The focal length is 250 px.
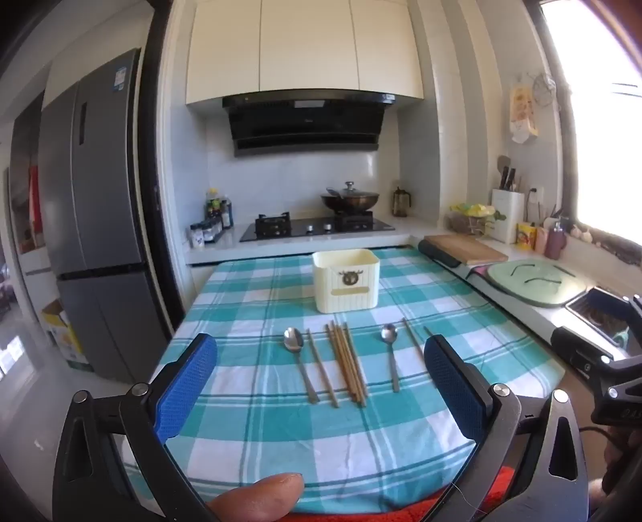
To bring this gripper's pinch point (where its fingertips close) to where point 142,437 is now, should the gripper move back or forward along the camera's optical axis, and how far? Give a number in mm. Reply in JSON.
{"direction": "back", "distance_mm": 87}

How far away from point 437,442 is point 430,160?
4.254ft

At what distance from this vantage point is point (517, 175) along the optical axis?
32.08 inches

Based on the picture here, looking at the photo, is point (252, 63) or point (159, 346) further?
point (159, 346)

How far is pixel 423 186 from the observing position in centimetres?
128.9

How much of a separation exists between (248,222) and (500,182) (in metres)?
1.494

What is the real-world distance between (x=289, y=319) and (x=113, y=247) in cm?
93.1

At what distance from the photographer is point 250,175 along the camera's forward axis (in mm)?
1434

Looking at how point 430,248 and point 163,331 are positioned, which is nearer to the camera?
point 430,248

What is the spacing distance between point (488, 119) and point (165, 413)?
1418 millimetres

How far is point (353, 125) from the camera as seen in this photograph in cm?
127.1

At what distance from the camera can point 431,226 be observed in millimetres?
1225

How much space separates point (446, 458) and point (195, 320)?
63.4cm

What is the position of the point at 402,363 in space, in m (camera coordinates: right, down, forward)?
(0.160, 0.186, 0.431)

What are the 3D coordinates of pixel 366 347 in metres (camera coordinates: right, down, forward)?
(0.099, 0.168, 0.485)

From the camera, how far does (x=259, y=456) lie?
25.7 centimetres

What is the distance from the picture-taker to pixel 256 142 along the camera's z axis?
4.186 ft

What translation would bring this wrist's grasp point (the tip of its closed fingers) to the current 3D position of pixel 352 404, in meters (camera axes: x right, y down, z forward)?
(0.055, 0.186, 0.219)

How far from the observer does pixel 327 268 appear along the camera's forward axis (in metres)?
0.574

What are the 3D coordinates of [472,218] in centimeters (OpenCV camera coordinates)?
(73.0, -22.6, 100.1)

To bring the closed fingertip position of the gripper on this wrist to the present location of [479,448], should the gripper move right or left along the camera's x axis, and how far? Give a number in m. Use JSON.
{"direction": "right", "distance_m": 0.044}

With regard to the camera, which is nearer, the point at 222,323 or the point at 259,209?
the point at 222,323

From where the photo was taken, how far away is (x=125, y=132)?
2.261 feet

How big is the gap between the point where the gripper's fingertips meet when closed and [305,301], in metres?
0.555

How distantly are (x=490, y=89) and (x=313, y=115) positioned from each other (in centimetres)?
100.1

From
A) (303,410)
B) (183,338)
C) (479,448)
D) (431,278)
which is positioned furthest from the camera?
(431,278)

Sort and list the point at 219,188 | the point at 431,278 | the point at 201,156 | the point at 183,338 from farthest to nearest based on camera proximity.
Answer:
the point at 219,188 → the point at 201,156 → the point at 431,278 → the point at 183,338
